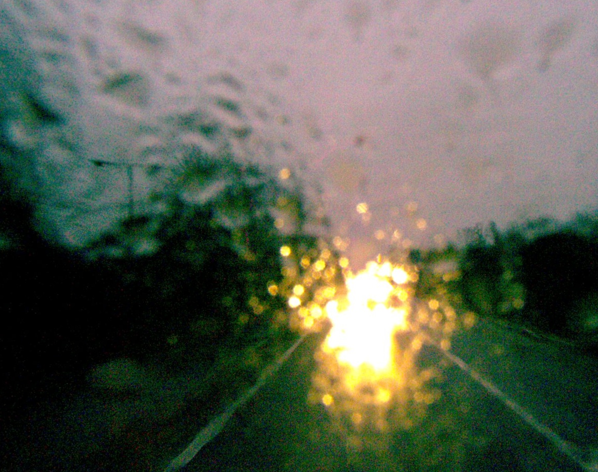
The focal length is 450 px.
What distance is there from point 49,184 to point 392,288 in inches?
1336

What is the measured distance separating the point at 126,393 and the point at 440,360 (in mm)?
5923

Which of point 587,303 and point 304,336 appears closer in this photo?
point 304,336

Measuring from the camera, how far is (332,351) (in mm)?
10542

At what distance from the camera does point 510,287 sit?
27.5 metres

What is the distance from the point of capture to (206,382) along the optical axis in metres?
8.76

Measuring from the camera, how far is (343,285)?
212 feet

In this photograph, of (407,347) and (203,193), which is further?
(203,193)

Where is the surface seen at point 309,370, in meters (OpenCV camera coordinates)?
(0.23, 2.59, 8.59)

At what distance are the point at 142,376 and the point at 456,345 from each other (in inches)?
281

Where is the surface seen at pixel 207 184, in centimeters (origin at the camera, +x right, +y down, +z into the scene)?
(-1120, -635, 6107)

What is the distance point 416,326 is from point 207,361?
7.42 metres

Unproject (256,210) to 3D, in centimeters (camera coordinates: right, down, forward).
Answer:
(-607, -370, 7173)

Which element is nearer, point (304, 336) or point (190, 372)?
point (190, 372)

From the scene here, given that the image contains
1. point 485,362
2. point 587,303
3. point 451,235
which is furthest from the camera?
point 587,303

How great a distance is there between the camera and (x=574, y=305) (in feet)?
59.7

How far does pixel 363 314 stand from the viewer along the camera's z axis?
28.7 meters

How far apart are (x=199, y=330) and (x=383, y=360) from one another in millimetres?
9769

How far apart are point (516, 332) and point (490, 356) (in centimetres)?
649

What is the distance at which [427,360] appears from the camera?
8.61 m

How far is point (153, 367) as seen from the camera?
10765 millimetres

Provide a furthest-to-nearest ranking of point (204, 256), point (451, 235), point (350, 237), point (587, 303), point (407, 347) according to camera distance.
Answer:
point (204, 256) → point (587, 303) → point (407, 347) → point (350, 237) → point (451, 235)

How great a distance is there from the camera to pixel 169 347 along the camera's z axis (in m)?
13.8
